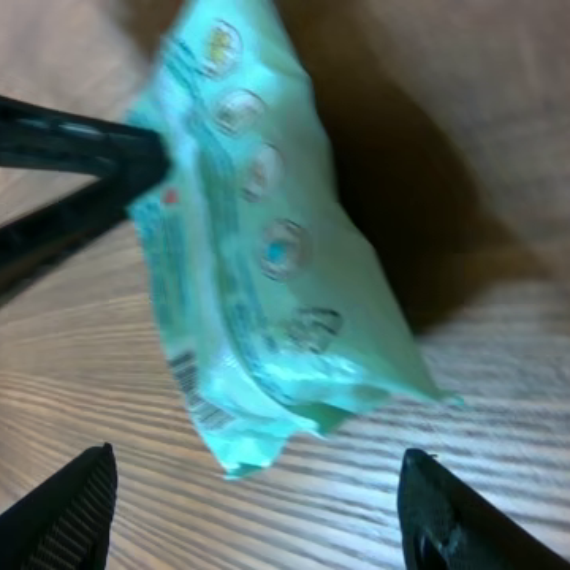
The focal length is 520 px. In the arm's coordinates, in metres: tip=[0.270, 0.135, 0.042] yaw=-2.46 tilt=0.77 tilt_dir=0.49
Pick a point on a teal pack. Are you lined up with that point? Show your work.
Teal pack: pixel (290, 347)
Where the gripper would land if lowered vertically: (351, 409)
Gap right in the image: about -0.009 m
Gap up in the image: about 0.016 m
Image right, in the arm's axes = (cos(yaw), sin(yaw)) = (cos(-2.46), sin(-2.46)) = (-0.777, -0.630)
Image up, in the arm's axes = (-sin(yaw), cos(yaw)) = (0.630, -0.777)
Move = gap right * image right + gap up * image up = -0.009 * (-0.777, -0.630) + 0.016 * (0.630, -0.777) = (0.017, -0.007) m
New position = tip + move = (0.270, 0.135) + (0.017, -0.007) = (0.287, 0.128) m
Length of the move = sqrt(0.017^2 + (-0.007)^2) = 0.018 m
Lined up (within 0.02 m)? 0.018 < 0.02, so yes
